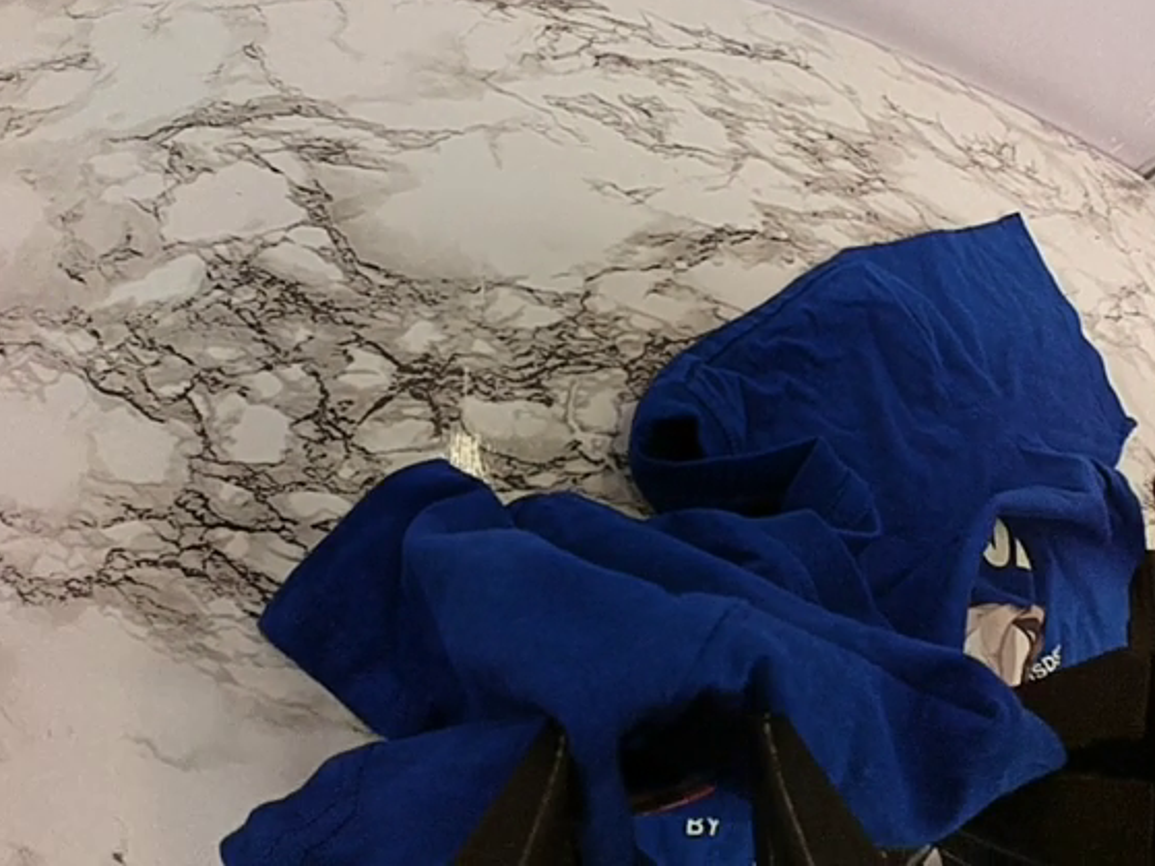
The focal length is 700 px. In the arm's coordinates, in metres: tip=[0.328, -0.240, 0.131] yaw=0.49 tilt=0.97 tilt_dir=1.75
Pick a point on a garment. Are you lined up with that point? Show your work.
Garment: at (918, 395)
Going straight down, the gripper lands at: (669, 747)
Error right in the picture ~ 0.185 m
Error up in the picture ~ 0.144 m
Picture right, in the arm's axes = (cos(yaw), sin(yaw)) = (cos(0.49), sin(0.49)) = (0.882, 0.471)
Picture up, in the arm's axes = (-sin(yaw), cos(yaw)) = (-0.471, 0.882)
Move = error right * picture right + error up * picture up = 0.185 * (0.882, 0.471) + 0.144 * (-0.471, 0.882) = (0.095, 0.214) m
Target = tip + move = (0.328, -0.240) + (0.095, 0.214) = (0.423, -0.026) m
Distance to move = sqrt(0.095**2 + 0.214**2) = 0.234 m
Lined up (within 0.02 m)? 0.234 >= 0.02, so no
